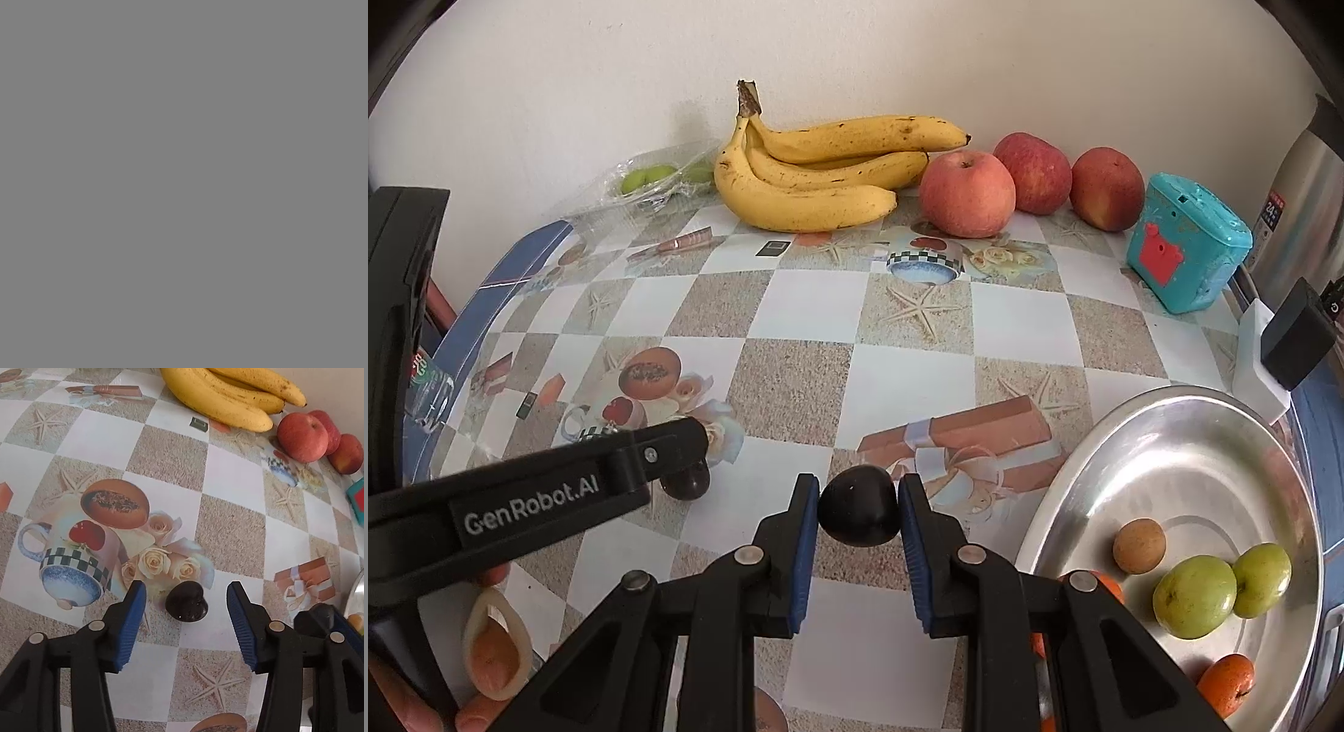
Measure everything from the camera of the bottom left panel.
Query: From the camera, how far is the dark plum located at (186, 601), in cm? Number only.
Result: 12.4
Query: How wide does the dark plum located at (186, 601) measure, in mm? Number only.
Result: 25
